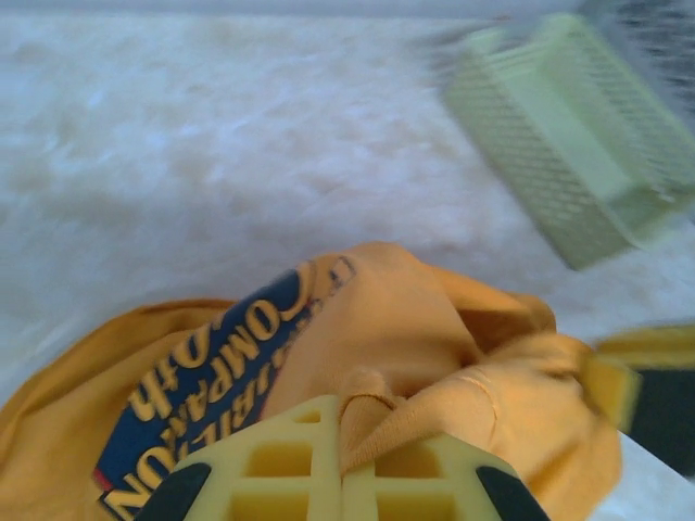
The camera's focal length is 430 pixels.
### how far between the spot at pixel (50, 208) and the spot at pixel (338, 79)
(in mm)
A string stretched from the spot at pixel (50, 208) to the spot at pixel (338, 79) would measure 330 mm.

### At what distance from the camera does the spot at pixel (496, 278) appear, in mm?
Along the camera's viewing axis, the spot at pixel (496, 278) is 444 mm out.

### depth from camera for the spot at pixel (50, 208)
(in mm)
The distance from the camera to the spot at pixel (50, 208) is 353 mm.

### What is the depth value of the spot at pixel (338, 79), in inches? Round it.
The estimated depth of the spot at pixel (338, 79) from the camera is 20 in.

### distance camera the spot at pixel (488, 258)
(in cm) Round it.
In camera coordinates, the spot at pixel (488, 258) has a depth of 45 cm.

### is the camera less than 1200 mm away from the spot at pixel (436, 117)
yes

